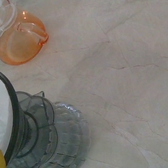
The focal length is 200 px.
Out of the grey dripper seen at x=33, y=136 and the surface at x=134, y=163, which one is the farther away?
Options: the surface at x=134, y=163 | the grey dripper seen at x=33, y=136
the surface at x=134, y=163
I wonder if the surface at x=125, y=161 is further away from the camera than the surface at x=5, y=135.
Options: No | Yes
Yes
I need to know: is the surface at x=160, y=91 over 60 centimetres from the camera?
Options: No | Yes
No
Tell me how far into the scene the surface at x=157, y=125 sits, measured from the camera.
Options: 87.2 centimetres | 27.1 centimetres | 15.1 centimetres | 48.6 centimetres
27.1 centimetres
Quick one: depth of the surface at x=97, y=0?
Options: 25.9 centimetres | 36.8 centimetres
36.8 centimetres
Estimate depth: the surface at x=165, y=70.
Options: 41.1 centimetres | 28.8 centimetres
28.8 centimetres
